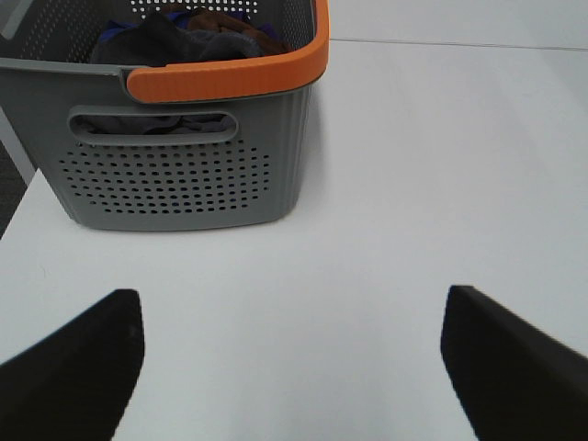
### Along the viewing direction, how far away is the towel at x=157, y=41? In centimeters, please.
46.8 centimeters

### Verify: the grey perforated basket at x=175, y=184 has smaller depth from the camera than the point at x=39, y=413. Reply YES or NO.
NO

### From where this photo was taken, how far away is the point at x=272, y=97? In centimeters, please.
31.7 centimeters

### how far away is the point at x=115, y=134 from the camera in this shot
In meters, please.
0.331 meters

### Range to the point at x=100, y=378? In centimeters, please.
9.6 centimeters

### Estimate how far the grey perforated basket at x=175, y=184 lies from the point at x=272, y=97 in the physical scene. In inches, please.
4.5 inches

